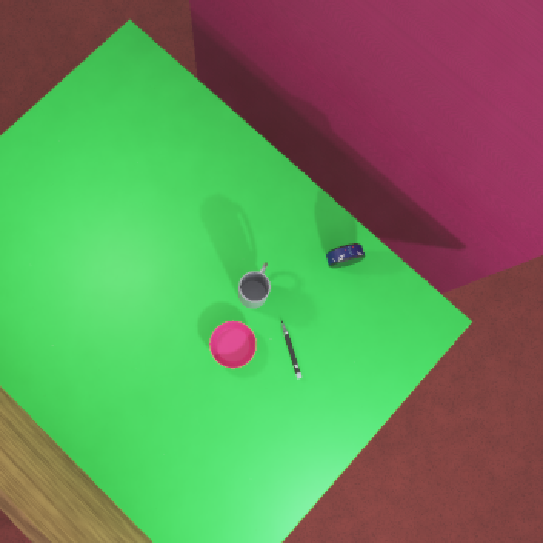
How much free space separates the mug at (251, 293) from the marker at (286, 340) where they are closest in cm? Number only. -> 5.7
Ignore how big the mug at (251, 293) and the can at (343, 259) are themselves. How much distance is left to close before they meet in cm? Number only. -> 13.9
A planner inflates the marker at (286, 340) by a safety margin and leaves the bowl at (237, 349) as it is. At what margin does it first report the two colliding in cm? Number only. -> 6.9
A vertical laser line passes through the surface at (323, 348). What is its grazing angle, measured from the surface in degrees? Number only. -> 90
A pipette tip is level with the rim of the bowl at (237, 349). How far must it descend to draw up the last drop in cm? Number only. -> 2.5
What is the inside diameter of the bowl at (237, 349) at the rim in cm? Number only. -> 10.3
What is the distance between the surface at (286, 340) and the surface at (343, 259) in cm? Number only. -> 22.5
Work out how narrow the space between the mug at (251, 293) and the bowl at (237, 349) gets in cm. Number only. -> 4.2
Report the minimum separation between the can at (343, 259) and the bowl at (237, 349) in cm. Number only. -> 23.2
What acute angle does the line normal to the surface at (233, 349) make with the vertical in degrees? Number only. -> 0
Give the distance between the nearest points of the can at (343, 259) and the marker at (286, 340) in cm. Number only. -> 16.5
